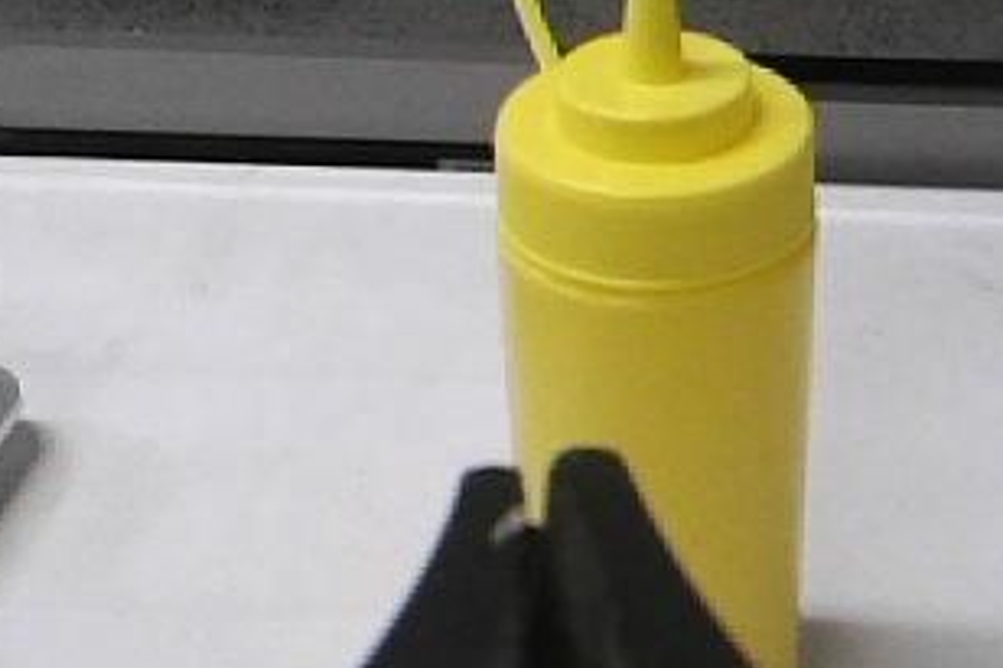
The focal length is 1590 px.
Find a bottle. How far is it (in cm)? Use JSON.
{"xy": [649, 154], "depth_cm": 27.6}
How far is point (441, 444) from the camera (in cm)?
46.1
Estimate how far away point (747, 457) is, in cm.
28.8
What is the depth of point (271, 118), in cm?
61.3
